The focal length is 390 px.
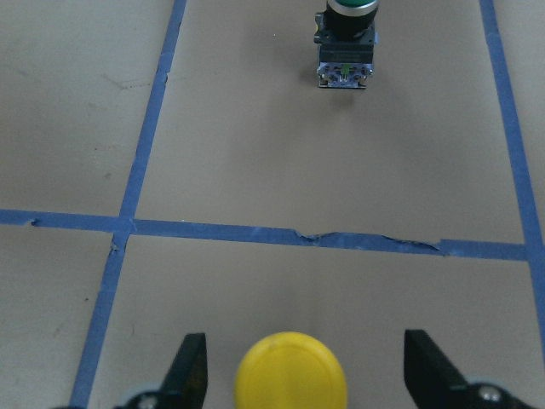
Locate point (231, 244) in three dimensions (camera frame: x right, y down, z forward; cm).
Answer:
(-2.7, 2.5, 23.2)

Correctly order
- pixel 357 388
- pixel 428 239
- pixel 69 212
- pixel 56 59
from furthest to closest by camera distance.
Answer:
pixel 56 59
pixel 69 212
pixel 428 239
pixel 357 388

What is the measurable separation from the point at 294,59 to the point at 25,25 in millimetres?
223

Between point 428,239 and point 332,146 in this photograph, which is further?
point 332,146

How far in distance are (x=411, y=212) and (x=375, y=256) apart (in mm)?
35

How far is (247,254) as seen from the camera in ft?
0.752

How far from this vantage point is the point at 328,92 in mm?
271

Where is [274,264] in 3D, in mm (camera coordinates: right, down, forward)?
(-2, 36, 226)

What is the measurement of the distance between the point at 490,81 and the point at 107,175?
26.3 cm

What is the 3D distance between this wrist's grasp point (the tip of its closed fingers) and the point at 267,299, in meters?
0.061

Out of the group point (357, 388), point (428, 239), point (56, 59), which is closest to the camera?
point (357, 388)

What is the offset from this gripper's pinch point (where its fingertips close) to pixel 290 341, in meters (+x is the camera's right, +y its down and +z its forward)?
(-0.005, 0.002, 0.016)

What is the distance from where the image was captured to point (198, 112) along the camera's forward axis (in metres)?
0.272

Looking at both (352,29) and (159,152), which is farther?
(159,152)

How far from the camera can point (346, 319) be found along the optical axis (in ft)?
0.693

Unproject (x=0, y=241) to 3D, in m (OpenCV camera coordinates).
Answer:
(-0.172, 0.025, 0.243)

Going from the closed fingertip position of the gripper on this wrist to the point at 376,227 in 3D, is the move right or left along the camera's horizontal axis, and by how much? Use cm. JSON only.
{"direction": "right", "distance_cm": 4.7}

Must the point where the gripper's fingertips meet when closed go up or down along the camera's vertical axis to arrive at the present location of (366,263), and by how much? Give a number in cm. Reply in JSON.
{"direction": "up", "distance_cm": 2.5}

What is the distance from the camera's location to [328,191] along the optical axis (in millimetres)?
242

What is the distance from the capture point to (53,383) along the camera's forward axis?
0.683 ft

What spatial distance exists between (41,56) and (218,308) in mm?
242

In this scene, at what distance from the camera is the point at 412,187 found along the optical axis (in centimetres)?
23.9

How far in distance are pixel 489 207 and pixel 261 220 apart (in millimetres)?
135

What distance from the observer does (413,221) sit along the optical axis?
0.755 feet

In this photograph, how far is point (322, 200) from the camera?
9.43 inches

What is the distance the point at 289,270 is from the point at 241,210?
48mm

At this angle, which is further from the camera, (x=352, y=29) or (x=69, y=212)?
(x=69, y=212)
